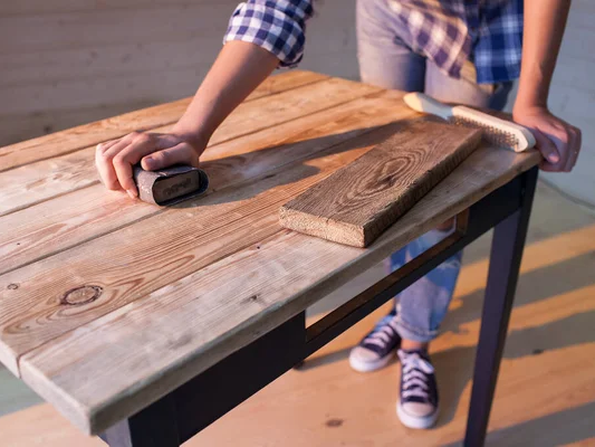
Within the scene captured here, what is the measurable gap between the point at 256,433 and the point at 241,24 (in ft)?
2.79

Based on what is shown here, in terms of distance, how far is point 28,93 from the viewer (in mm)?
2323

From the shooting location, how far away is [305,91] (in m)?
1.29

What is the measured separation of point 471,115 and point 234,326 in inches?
25.0

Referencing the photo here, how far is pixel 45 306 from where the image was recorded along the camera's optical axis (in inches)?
23.7

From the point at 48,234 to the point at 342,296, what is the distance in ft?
3.91

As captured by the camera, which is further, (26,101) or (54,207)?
(26,101)

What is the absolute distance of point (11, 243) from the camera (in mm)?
733

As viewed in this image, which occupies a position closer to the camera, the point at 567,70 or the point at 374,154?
the point at 374,154

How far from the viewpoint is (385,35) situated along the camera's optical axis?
135cm

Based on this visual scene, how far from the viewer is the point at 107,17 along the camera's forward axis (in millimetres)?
2336

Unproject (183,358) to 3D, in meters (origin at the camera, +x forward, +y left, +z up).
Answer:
(0.53, 0.10, -0.11)

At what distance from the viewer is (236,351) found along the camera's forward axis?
0.62m

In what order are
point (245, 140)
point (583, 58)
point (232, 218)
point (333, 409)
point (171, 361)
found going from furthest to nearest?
point (583, 58)
point (333, 409)
point (245, 140)
point (232, 218)
point (171, 361)

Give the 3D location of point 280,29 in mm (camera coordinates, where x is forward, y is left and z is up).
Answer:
(1046, 28, 322)

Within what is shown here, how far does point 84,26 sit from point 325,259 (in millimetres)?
1974

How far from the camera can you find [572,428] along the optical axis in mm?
1391

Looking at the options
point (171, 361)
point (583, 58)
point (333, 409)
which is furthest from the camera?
point (583, 58)

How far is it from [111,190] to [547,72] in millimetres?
721

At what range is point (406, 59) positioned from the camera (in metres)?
1.34

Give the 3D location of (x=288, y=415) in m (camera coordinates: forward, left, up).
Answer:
(1.42, 0.02, -0.43)

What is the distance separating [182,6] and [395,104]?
152cm

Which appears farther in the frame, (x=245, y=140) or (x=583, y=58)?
(x=583, y=58)
